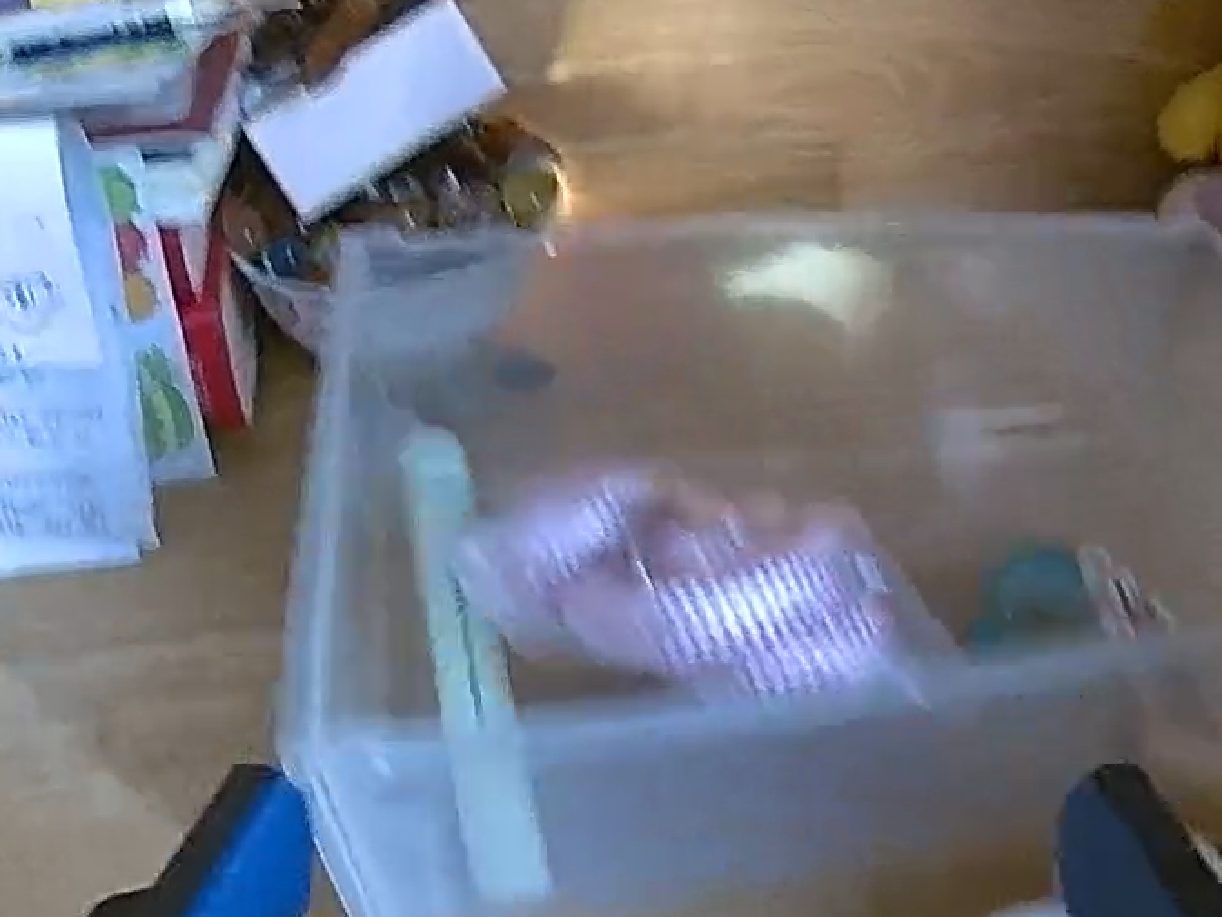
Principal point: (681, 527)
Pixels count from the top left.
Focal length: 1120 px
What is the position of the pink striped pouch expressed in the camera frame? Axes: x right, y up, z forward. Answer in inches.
(0.0, -0.5, 6.6)
